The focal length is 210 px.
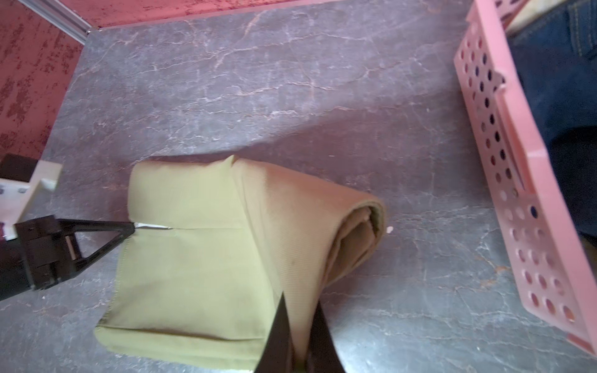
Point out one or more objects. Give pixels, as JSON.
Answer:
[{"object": "loose folded-over roll", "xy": [354, 232]}]

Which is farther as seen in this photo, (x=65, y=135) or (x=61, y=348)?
(x=65, y=135)

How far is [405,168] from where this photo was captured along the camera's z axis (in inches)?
8.86

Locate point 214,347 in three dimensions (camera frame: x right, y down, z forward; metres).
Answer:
(-0.088, 0.168, 0.228)

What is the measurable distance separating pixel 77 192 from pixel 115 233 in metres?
0.130

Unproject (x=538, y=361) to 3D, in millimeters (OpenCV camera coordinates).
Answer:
(196, 135, 168)

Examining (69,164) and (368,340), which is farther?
(69,164)

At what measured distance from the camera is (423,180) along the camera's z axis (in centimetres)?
21.8

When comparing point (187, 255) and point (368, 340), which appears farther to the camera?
point (187, 255)

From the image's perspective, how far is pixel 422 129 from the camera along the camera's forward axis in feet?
0.748

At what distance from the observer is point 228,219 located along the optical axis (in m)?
0.257

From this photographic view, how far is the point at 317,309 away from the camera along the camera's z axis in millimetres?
81

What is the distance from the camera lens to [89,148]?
1.269ft

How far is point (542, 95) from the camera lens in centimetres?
13.2

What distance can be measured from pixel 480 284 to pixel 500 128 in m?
0.128

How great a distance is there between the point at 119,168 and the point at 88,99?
0.191 metres

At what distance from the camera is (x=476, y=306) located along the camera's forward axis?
0.610 feet

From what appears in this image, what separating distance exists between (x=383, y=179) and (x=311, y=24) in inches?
9.10
